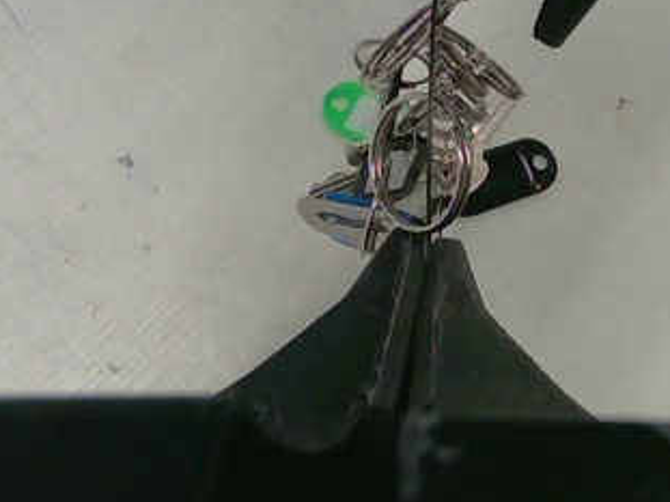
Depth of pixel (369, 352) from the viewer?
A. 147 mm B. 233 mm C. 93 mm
C. 93 mm

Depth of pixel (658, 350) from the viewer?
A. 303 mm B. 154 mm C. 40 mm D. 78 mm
A. 303 mm

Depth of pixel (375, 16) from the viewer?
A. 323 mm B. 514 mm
A. 323 mm

